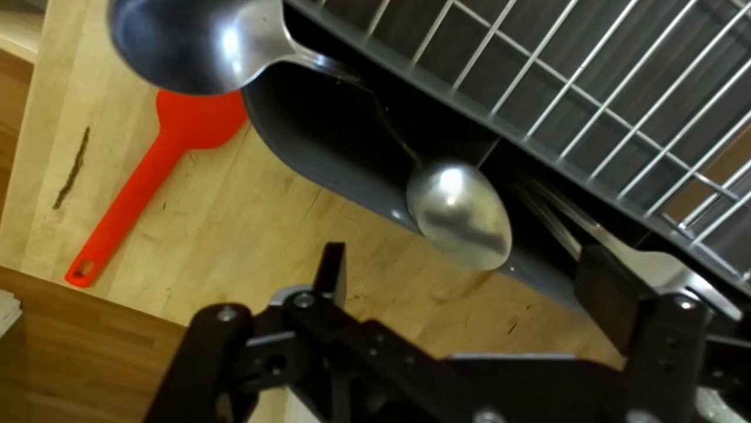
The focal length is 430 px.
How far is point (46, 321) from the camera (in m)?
1.562
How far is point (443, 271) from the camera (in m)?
0.398
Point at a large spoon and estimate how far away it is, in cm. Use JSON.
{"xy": [199, 46], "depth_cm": 11.5}
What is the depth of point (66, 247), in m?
0.358
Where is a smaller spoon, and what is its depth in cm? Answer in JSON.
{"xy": [460, 217], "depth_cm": 16.8}
